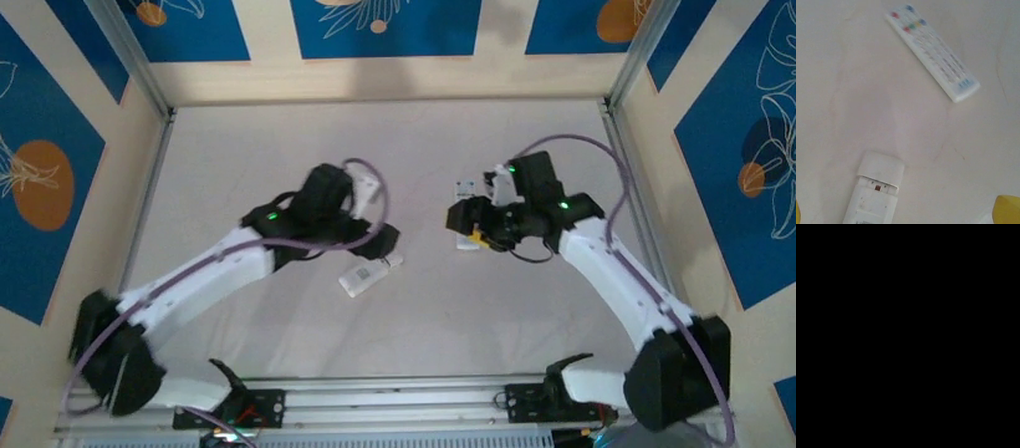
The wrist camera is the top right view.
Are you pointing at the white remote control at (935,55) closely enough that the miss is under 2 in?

no

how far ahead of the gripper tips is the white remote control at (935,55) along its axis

257 mm

